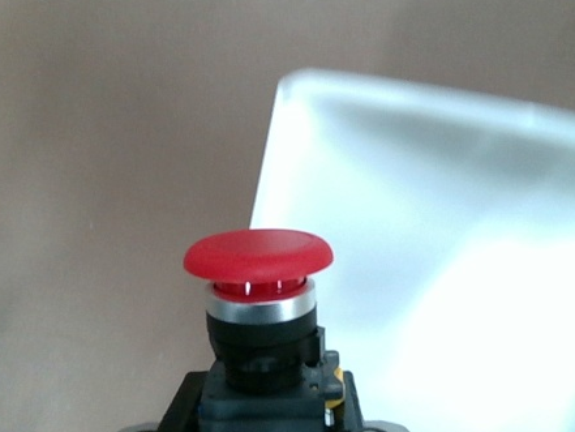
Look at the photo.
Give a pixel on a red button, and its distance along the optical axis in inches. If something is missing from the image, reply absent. (257, 278), 4.8 in
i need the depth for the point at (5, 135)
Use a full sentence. The camera is separated from the point at (5, 135) by 13.7 in.
